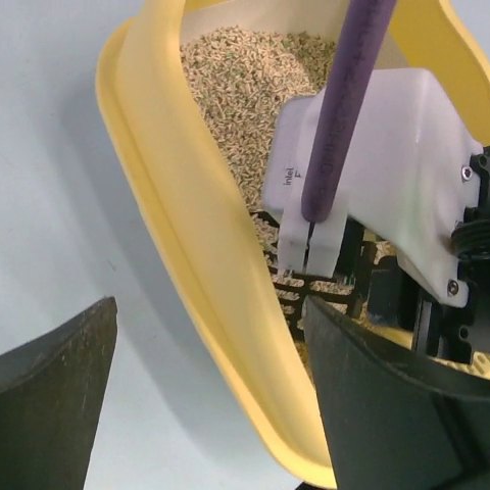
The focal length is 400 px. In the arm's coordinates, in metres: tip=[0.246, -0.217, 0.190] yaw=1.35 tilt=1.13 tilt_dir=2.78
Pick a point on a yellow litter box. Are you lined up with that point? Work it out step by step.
Yellow litter box: pixel (193, 209)
Where the gripper would land if it went straight down: (145, 323)
Gap right in the picture ≈ 0.014 m
Gap up in the picture ≈ 0.062 m
Picture right, in the arm's axes = (cos(yaw), sin(yaw)) = (cos(1.35), sin(1.35)) = (0.219, 0.976)
Picture up, in the arm's axes = (-sin(yaw), cos(yaw)) = (-0.976, 0.219)
Move = gap right · picture right + gap up · picture up = 0.014 · (0.219, 0.976) + 0.062 · (-0.976, 0.219) = (-0.057, 0.027) m
New position = tip + move = (0.246, -0.217) + (-0.057, 0.027) = (0.189, -0.190) m
Length of the move = √((-0.057)² + 0.027²) = 0.063 m
Lined up (within 0.02 m)? 0.063 ≥ 0.02, so no
